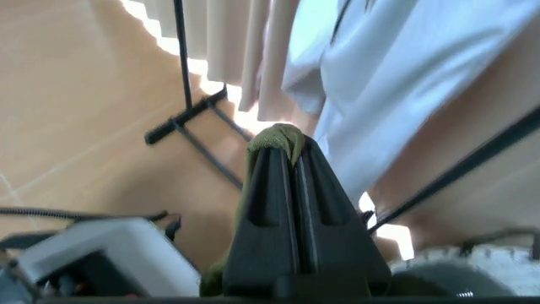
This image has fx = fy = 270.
The range from the camera to point (57,138) is 936 millimeters.
Point (296,113) is at a depth of 913 millimeters.
distance from point (57,138) to point (222,228) is roughly 657 millimeters
The range from the camera to point (294,114) is 928 millimeters.
The distance separating point (37,37) and point (67,214) is roughly 845 millimeters.
Point (37,37) is at a depth of 1152 millimeters.
